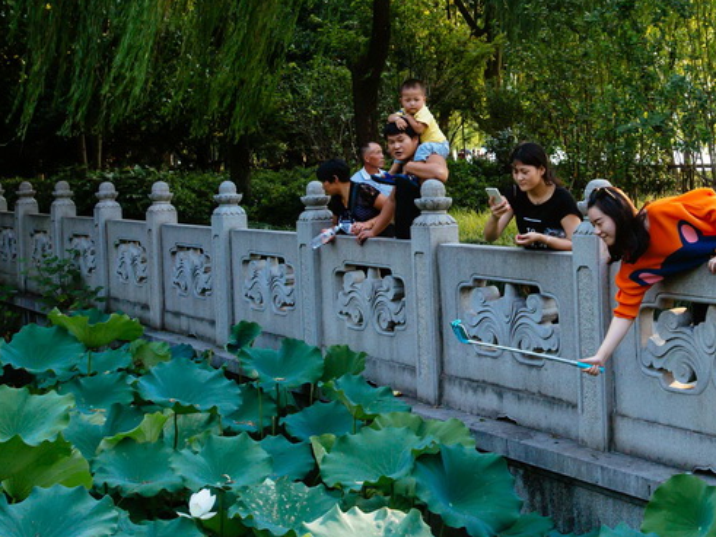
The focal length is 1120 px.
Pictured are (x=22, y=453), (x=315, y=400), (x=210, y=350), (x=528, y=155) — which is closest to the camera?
(x=22, y=453)

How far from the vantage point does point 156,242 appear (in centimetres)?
876

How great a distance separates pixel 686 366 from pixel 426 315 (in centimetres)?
171

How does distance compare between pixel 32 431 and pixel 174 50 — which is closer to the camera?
pixel 32 431

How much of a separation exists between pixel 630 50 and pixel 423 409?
3.54 m

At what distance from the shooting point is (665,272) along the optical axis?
4304mm

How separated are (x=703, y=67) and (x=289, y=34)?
3739mm

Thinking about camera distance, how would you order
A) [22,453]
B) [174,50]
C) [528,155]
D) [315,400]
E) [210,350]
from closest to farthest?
1. [22,453]
2. [528,155]
3. [315,400]
4. [210,350]
5. [174,50]

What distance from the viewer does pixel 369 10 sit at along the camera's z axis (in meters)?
17.5

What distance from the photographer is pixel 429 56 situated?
750 inches

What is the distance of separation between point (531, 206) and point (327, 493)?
174 centimetres

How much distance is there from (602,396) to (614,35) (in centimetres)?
444

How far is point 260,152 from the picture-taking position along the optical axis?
22830 mm

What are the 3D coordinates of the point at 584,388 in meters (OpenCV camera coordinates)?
(0.99, 0.52, 4.83)

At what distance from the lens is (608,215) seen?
4287 millimetres

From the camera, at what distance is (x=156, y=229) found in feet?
28.7

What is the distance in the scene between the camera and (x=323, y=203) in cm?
686

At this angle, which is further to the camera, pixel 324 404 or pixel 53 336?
pixel 53 336

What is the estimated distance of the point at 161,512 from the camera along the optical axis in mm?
4942

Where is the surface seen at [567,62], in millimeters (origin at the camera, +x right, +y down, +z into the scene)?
(2227, -2190, 11777)

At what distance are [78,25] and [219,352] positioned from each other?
4.33 m

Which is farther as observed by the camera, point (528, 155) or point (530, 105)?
point (530, 105)

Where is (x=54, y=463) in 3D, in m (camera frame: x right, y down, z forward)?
(-1.11, 0.72, 4.17)
